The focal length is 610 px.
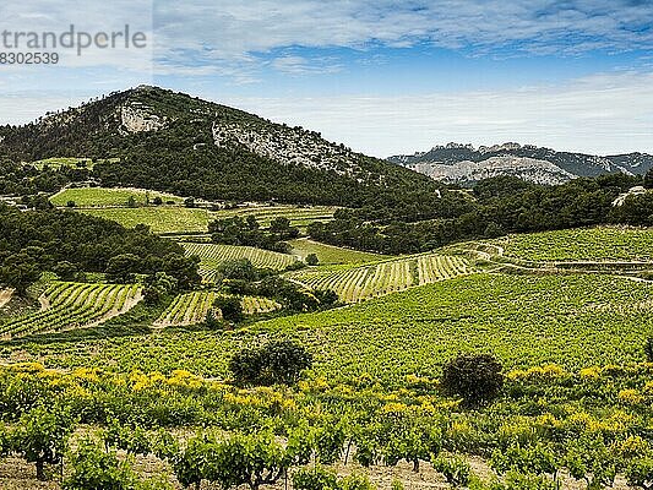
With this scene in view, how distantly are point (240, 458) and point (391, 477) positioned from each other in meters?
4.30

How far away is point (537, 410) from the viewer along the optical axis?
76.2 ft

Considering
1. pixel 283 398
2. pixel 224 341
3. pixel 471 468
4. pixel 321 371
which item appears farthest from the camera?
pixel 224 341

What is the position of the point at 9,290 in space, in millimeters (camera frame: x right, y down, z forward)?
(-31147, 4523, 60043)

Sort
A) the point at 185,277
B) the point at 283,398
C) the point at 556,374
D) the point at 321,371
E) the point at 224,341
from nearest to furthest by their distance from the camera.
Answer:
the point at 283,398 → the point at 556,374 → the point at 321,371 → the point at 224,341 → the point at 185,277

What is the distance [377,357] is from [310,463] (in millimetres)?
21768

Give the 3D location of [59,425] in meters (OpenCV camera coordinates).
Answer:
(-5.96, 4.03, 13.62)

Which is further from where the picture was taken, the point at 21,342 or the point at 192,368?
the point at 21,342

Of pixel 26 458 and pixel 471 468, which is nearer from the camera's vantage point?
pixel 26 458

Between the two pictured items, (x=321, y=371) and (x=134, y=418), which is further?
(x=321, y=371)

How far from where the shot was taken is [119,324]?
56202mm

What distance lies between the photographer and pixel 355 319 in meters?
56.9

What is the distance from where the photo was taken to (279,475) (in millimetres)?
12984

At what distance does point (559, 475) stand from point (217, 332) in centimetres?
4256

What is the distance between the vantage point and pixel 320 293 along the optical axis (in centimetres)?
7083

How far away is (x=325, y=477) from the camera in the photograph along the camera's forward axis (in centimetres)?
1163

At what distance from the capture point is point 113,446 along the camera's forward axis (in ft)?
45.1

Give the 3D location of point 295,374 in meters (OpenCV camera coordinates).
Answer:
(-1.54, 6.52, 30.59)

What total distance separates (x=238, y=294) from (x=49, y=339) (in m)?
27.0

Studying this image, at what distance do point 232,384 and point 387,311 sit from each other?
31270 mm

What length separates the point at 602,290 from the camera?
2265 inches

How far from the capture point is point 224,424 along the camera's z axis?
17.5 m

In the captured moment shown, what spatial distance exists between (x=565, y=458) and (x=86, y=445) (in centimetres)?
1066
